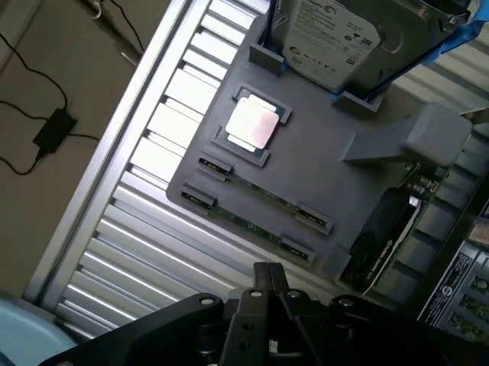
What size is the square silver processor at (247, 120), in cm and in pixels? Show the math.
Physical span ≈ 4.1 cm
Edges: (233, 112), (271, 133)
Span in pixels = √((271 - 233)² + (133 - 112)²) = 43 px
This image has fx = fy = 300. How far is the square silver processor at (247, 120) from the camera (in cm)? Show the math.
Distance = focal length × physical span / span in pixels = 300 × 4.1 / 43 = 28.6 cm
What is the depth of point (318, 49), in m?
0.234
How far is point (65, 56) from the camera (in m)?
1.145
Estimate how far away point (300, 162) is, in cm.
30.2
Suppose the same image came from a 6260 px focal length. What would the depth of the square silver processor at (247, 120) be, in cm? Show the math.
Distance = focal length × physical span / span in pixels = 6260 × 4.1 / 43 = 596.9 cm
